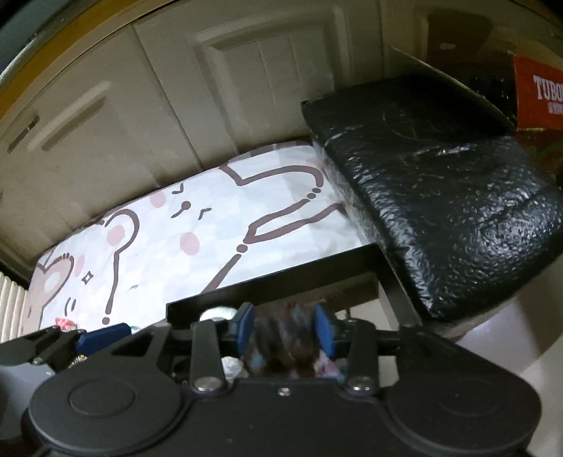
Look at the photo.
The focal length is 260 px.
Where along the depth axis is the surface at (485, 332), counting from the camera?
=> About 210 millimetres.
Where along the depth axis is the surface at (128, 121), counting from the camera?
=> About 328 millimetres.
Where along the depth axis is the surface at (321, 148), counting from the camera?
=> About 328 millimetres.
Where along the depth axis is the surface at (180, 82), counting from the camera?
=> About 307 millimetres.
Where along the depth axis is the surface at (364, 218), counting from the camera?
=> About 254 millimetres.
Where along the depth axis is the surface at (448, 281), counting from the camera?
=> About 177 millimetres.
